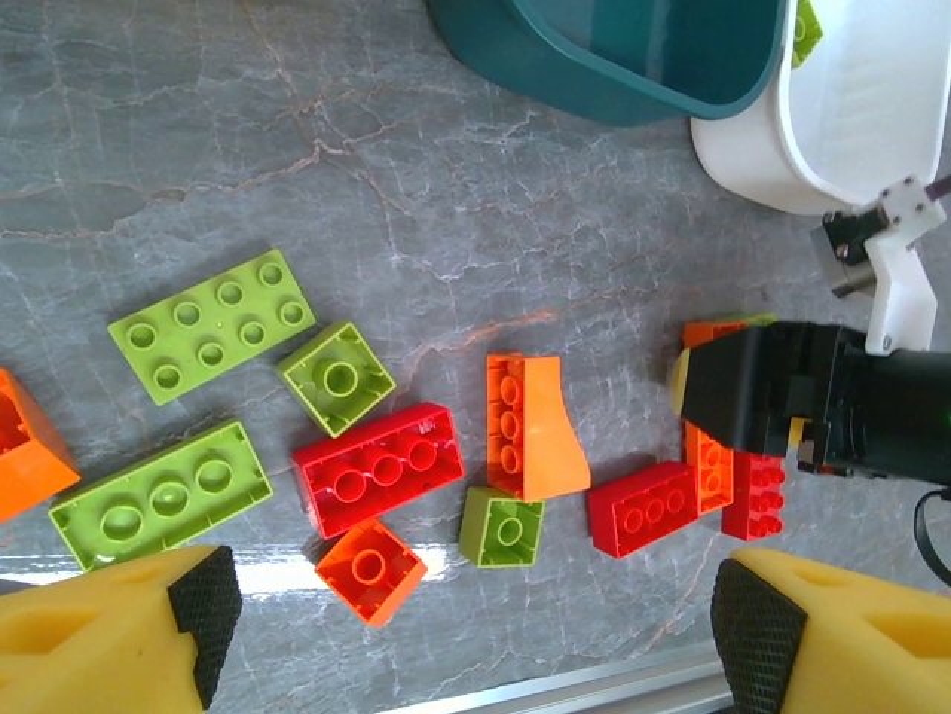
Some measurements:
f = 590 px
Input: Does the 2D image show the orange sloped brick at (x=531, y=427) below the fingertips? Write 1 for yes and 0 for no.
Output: 0
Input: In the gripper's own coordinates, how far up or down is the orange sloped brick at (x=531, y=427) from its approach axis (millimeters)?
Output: down 66 millimeters
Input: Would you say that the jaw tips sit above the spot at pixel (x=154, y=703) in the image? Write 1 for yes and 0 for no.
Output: 1
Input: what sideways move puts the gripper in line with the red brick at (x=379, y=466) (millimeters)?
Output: left 39 millimeters
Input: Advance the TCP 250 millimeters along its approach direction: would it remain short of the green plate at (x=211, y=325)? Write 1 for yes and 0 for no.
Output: 0
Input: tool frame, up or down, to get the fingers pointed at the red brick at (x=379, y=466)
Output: down
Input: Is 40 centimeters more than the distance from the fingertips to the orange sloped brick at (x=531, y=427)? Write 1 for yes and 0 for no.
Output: 1
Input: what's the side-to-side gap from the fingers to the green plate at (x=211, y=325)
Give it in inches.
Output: left 3.7 inches
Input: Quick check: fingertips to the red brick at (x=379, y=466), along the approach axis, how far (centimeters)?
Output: 12.5 centimeters
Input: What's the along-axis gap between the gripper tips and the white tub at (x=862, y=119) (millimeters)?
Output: 349 millimeters
